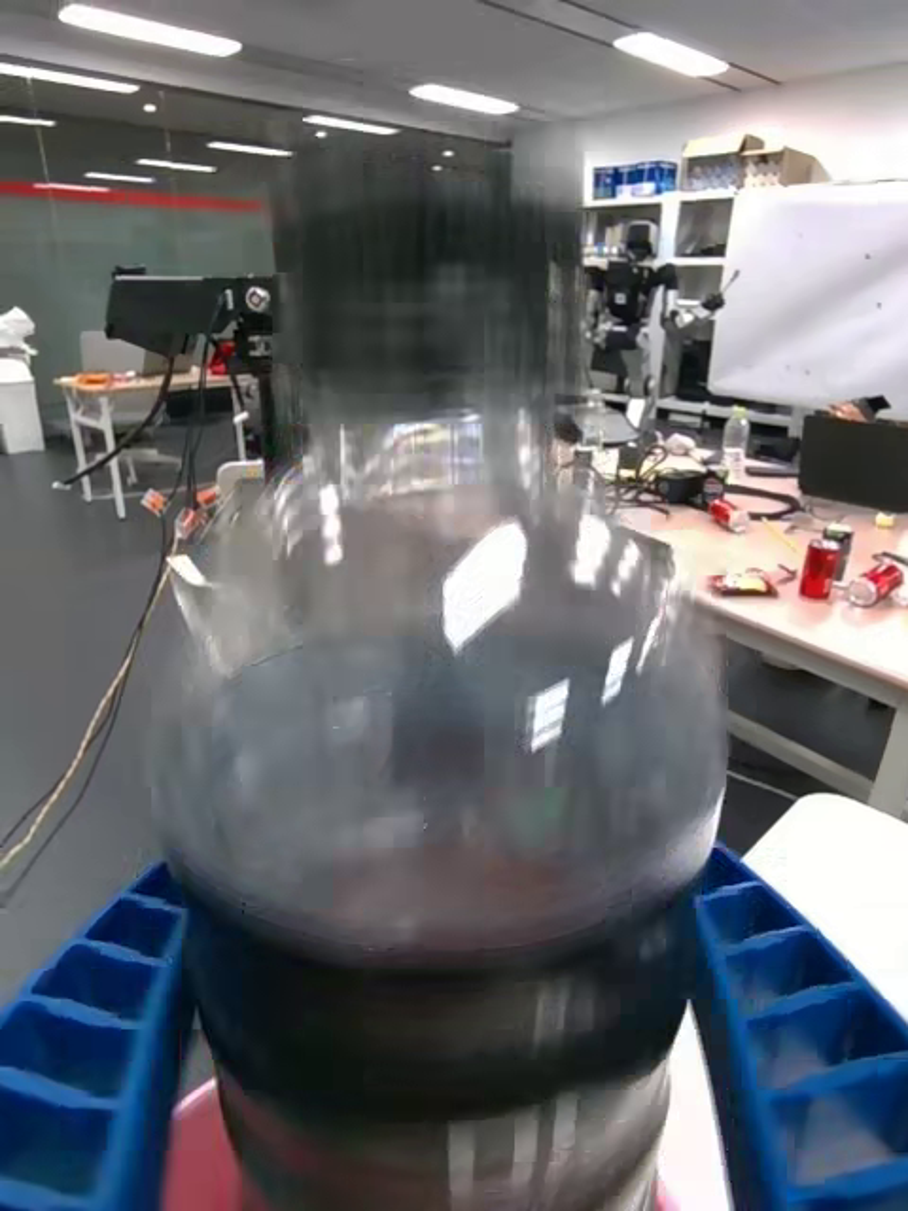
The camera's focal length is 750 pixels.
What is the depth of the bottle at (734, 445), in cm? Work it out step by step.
Actual size ≈ 18.8 cm
Opposite edges: (732, 473), (739, 405)
Size in the image = √((739 − 732)² + (473 − 405)²) = 68 px
Distance = focal length × actual size ÷ size in the image = 750 × 18.8 ÷ 68 = 207.4 cm
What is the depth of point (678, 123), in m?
6.28
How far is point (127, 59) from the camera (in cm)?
549.5
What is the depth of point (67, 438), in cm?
615.9
